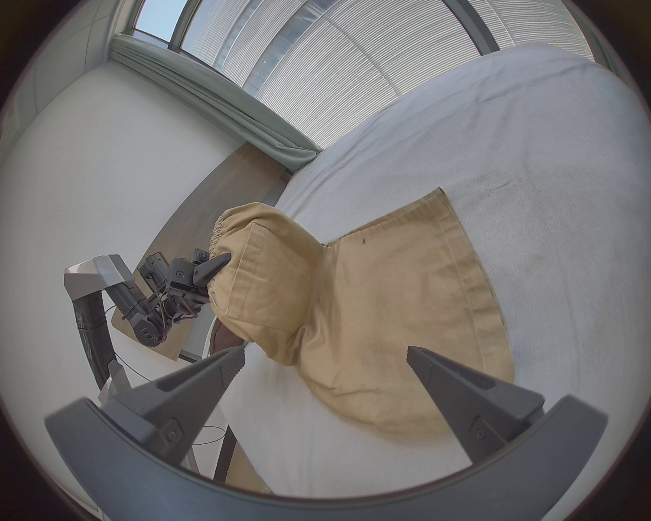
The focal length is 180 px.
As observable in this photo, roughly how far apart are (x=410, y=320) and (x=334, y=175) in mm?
577

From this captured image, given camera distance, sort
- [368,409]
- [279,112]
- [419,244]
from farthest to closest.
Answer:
1. [279,112]
2. [419,244]
3. [368,409]

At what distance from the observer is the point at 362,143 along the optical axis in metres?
0.597

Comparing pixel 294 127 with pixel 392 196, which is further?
pixel 294 127

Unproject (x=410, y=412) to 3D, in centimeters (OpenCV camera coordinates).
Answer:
(7.7, 13.7, 11.7)

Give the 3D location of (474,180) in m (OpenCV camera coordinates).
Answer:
(0.205, -0.110, 0.180)

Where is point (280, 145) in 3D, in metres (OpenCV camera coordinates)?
(-0.312, -0.820, 1.096)

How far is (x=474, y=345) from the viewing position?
0.111 meters

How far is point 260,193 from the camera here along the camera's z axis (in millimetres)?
1152

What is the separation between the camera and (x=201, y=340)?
2.504ft

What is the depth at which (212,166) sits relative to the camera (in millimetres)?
990

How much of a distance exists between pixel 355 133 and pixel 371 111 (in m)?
0.345

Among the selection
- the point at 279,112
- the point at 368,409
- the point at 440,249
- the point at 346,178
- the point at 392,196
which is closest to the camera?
the point at 368,409

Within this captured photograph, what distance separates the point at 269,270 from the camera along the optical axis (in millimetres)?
228

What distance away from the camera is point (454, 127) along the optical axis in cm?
25.7

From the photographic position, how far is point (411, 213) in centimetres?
22.6

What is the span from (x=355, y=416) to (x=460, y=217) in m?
0.258

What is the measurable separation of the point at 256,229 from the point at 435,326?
235 mm

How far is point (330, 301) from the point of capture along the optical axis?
273mm

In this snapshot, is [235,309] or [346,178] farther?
[346,178]

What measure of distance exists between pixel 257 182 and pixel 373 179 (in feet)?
3.413

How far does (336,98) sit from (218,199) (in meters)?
0.991
